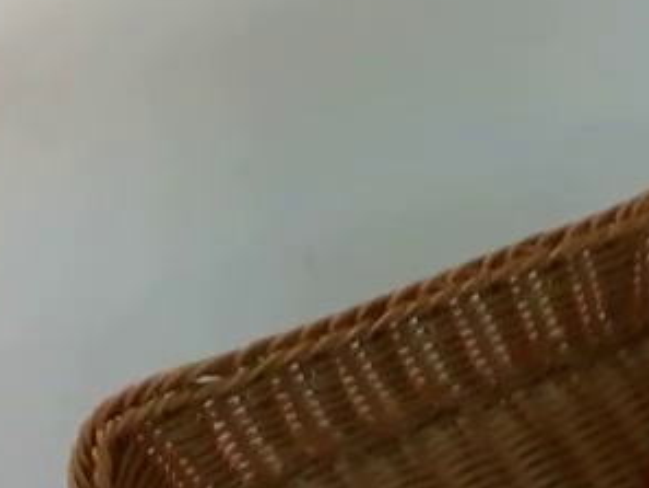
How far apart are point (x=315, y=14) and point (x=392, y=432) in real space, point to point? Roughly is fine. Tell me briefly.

About 0.25 meters.

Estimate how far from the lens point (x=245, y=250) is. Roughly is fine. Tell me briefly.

Approximately 0.58 meters.

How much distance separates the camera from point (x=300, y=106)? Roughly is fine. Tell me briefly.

Roughly 0.63 meters.

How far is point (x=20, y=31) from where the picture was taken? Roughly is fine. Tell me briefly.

0.67 meters from the camera.

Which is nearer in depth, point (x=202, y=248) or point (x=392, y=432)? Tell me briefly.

Pretty sure it's point (x=392, y=432).

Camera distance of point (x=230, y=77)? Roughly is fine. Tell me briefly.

0.65 meters from the camera.

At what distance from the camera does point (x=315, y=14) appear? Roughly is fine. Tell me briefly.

0.67 meters or so.

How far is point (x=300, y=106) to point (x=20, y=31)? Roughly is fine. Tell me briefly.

About 0.14 meters.

